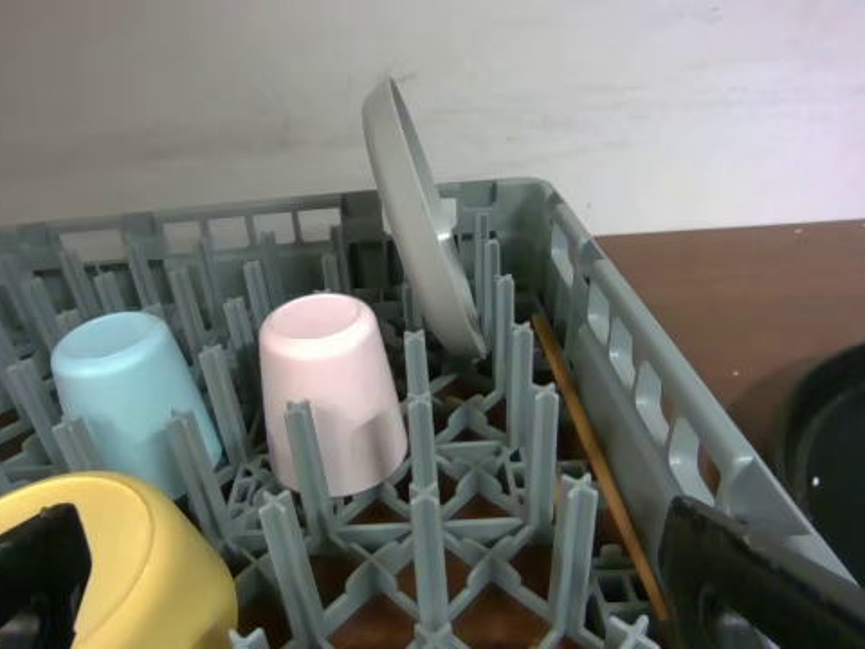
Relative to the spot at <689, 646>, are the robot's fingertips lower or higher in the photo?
higher
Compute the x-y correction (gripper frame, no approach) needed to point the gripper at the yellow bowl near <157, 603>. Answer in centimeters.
7.0 left, 9.0 down
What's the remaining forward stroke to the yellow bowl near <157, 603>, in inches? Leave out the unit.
2.3
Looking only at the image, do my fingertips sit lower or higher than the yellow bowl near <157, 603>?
higher
